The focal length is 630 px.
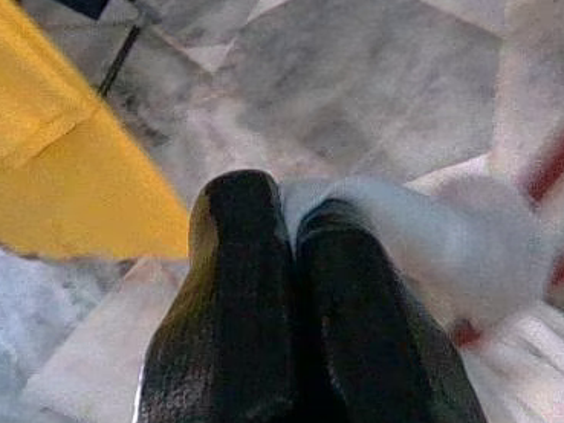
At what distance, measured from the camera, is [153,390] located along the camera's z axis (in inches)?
2.50

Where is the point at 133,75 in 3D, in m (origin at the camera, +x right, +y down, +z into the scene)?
(-0.301, -0.275, 1.209)

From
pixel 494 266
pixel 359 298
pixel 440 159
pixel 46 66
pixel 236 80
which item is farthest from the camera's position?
pixel 236 80

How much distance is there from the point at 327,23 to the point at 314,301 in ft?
3.371

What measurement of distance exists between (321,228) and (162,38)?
1.214m

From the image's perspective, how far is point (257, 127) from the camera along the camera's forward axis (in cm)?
101.3

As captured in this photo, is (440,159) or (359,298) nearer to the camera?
(359,298)

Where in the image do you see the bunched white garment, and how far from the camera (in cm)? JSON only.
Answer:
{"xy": [463, 248], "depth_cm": 10.4}

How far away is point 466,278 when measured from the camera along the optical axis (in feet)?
0.351

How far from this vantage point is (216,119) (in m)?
1.059

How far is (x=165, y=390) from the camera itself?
6.2 centimetres

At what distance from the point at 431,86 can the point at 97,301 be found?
0.634 meters

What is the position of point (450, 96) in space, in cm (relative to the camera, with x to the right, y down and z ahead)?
(24.0, -16.6, 89.0)

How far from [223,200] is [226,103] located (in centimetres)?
100.0

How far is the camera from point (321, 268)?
0.072m

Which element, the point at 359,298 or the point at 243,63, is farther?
the point at 243,63

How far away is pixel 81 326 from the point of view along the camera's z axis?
1.008m

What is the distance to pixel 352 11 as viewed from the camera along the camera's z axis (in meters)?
1.025
